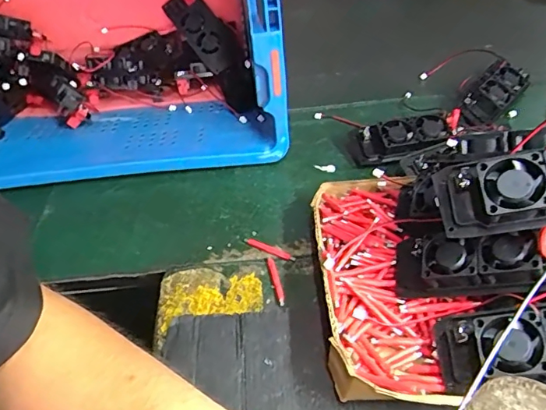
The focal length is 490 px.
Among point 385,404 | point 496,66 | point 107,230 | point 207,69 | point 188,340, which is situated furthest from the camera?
point 207,69

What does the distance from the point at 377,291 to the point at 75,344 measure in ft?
0.755

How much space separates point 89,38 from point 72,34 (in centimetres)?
2.7

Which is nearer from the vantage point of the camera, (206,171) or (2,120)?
(206,171)

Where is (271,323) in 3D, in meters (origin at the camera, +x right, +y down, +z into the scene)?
(-0.001, 0.102, 0.416)

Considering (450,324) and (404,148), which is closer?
(450,324)

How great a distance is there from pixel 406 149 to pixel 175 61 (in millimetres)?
399

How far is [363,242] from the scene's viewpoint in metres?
0.425

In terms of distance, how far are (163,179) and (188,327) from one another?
0.225 m

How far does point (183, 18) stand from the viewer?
739 mm

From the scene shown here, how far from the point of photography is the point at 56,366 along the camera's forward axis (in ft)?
0.945

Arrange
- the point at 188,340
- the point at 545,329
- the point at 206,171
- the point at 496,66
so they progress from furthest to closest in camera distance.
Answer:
the point at 496,66, the point at 206,171, the point at 188,340, the point at 545,329

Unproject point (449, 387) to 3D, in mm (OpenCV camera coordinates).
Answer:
(122, 126, 337)

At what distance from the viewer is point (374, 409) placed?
35.2cm

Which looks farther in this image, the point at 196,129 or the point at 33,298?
the point at 196,129

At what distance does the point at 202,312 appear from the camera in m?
0.435

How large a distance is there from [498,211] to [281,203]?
0.264 m

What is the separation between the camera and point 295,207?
0.534m

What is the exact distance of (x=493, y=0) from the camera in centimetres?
112.7

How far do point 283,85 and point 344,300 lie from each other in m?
0.262

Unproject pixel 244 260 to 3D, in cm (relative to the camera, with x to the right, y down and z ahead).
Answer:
(-2.8, 5.5, 47.9)

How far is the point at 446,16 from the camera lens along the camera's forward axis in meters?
1.280

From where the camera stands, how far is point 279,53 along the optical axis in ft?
1.704
